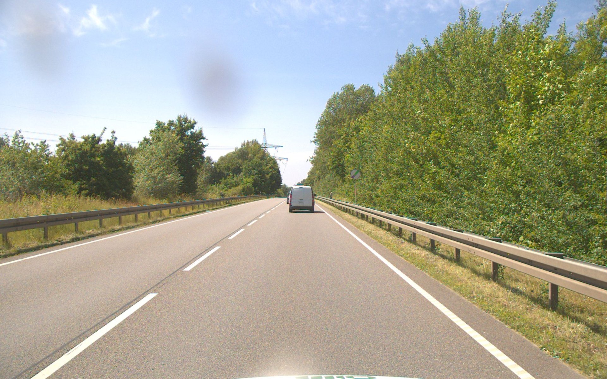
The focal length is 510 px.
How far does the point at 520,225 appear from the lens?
11838 mm

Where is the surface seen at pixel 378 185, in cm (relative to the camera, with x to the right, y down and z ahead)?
(394, -6, 2877)

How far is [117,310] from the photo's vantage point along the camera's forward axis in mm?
6399

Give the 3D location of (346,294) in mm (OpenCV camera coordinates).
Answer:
(552, 1514, 7482)

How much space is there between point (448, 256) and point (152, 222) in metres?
14.8

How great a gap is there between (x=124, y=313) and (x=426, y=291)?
4361 mm

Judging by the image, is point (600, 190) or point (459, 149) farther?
point (459, 149)

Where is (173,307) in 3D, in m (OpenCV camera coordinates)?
(-1.72, 1.48, 6.51)

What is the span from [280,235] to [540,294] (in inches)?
432

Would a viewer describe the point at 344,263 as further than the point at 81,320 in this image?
Yes

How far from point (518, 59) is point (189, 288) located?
1172cm

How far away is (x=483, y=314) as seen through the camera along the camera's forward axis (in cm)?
640

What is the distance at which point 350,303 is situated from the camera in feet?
22.8

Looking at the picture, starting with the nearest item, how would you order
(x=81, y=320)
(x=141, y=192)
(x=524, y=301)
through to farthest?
(x=81, y=320), (x=524, y=301), (x=141, y=192)

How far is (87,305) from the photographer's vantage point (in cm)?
655

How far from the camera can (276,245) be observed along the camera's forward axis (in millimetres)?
13896

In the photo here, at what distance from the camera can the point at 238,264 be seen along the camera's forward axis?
1039 centimetres

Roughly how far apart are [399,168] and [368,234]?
22.2 ft

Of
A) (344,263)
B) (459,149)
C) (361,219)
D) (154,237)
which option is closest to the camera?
(344,263)

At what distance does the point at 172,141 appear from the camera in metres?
43.3

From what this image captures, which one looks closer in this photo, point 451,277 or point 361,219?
point 451,277

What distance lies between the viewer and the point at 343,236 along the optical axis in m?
17.1

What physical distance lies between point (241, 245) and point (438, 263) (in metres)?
5.59
